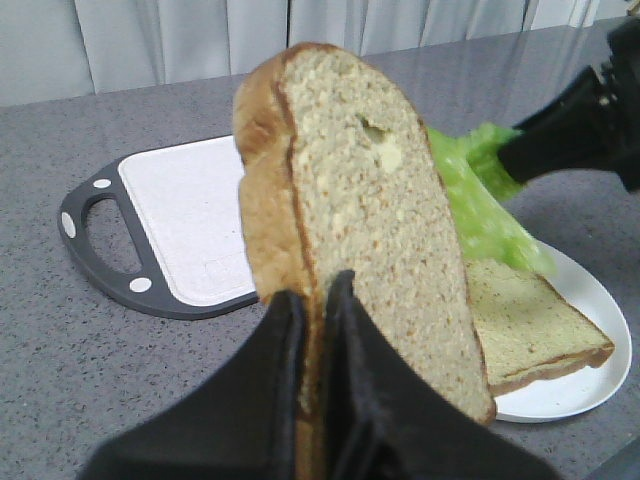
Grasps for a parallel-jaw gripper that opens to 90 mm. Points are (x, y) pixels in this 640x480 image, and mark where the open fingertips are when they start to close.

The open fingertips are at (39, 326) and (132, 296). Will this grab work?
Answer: No

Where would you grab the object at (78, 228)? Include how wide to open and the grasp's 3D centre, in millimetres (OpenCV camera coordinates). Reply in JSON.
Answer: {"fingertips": [[48, 240], [100, 227]], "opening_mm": 39, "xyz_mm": [-202, 13, 405]}

